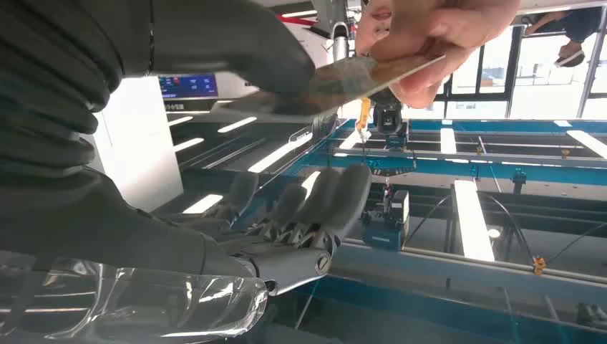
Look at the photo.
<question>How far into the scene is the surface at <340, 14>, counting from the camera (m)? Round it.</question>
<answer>Around 1.9m</answer>
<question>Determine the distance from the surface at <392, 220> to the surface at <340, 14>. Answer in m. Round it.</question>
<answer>Around 1.4m</answer>
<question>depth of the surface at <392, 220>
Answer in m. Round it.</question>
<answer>Around 2.2m</answer>
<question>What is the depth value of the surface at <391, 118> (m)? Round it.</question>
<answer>Around 2.1m</answer>
